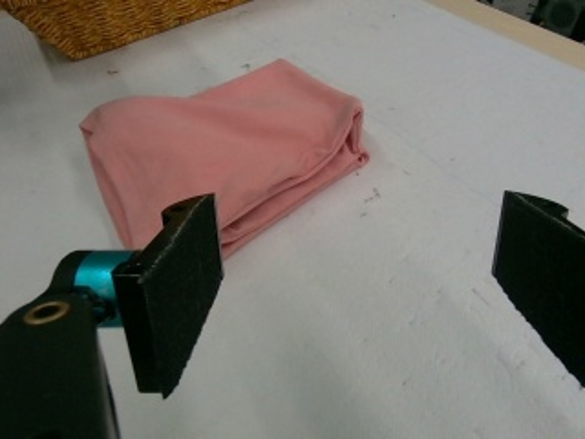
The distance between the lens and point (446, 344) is eight inches.
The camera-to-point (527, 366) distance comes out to eight inches.
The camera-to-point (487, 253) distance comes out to nine inches.
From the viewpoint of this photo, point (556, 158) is eleven inches away.
